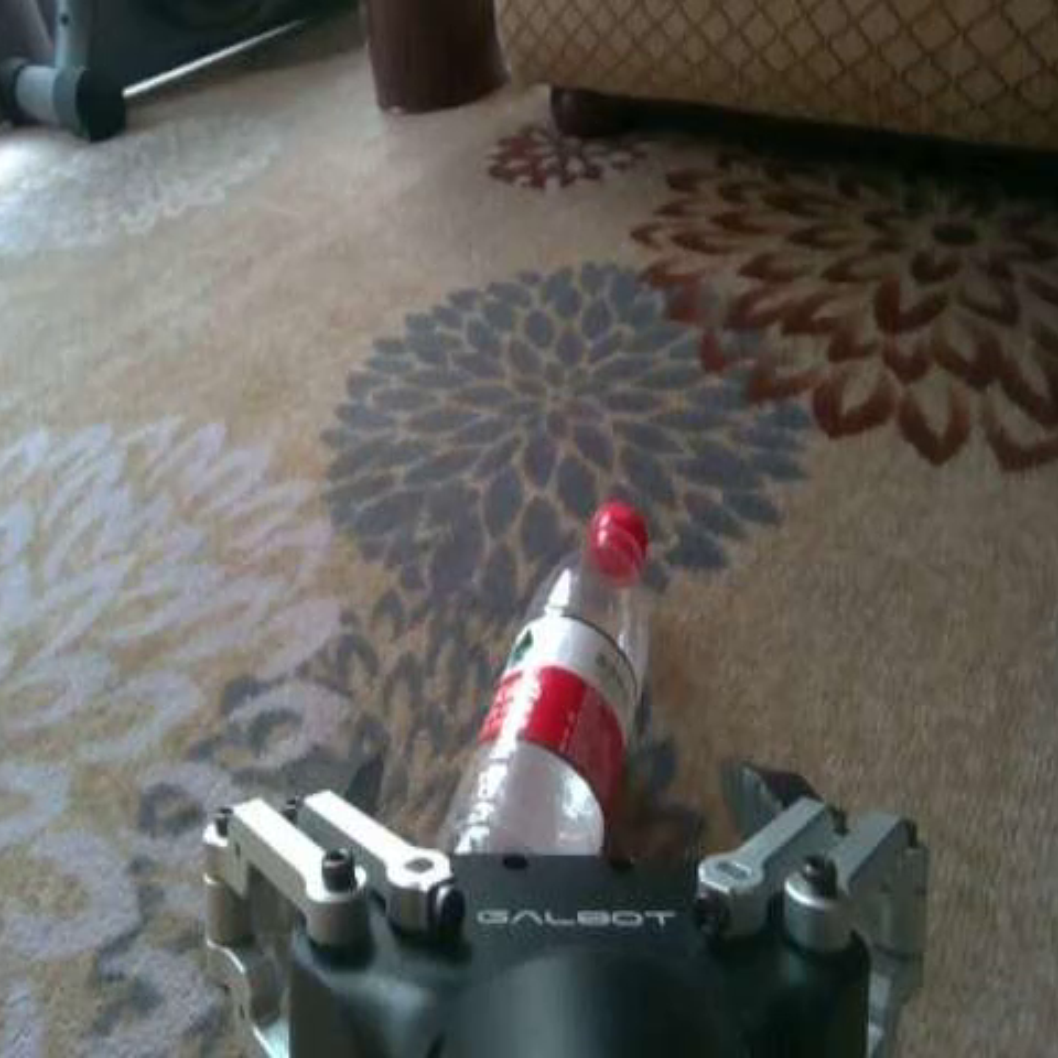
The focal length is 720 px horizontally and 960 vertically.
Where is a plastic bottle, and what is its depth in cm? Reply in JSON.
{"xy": [538, 787], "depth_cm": 27.0}
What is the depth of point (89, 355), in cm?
68.6
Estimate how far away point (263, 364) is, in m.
0.632
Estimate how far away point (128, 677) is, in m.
0.415
